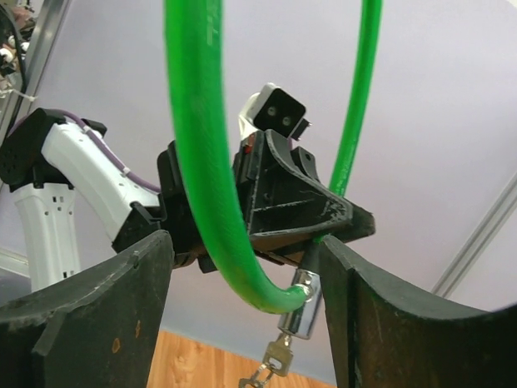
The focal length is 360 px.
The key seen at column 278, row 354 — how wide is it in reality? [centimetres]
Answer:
1.6 cm or so.
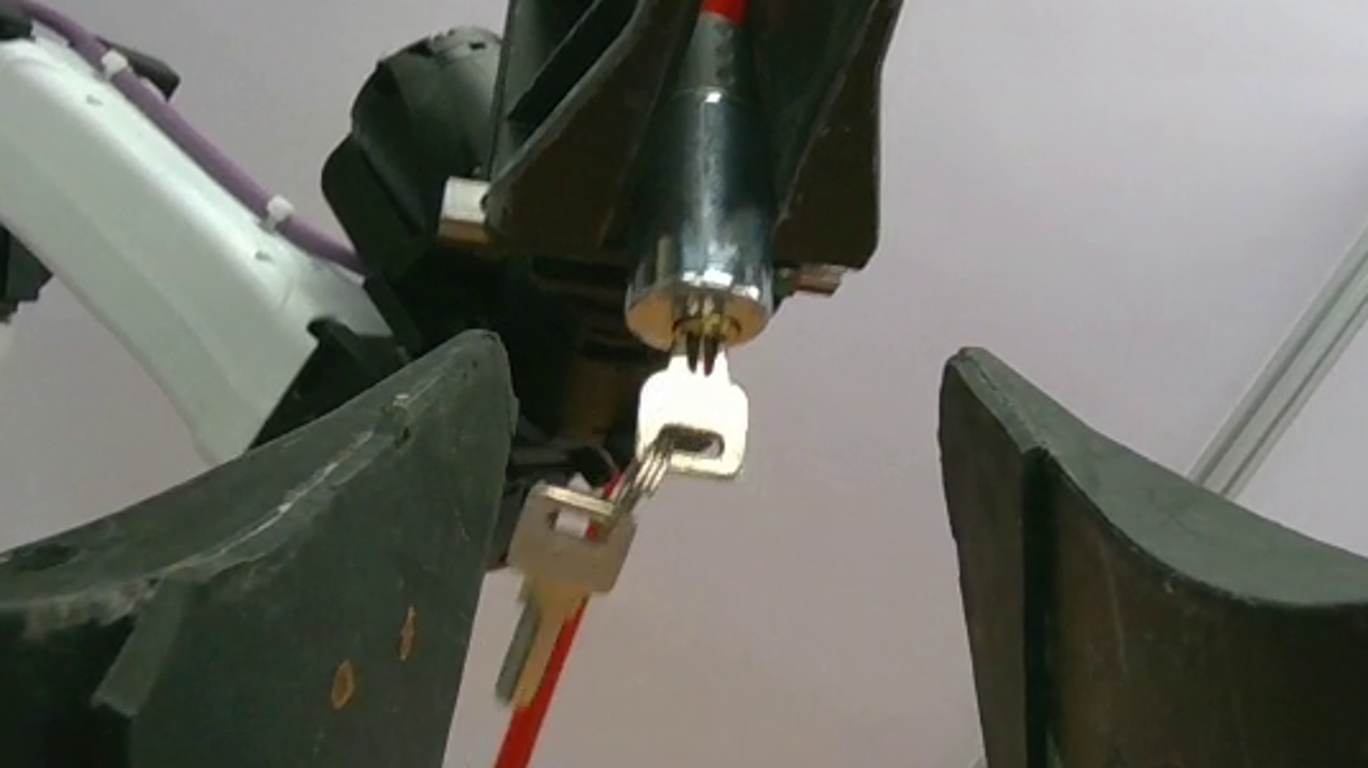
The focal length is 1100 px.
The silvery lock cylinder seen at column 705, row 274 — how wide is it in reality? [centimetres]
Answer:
2.1 cm or so.
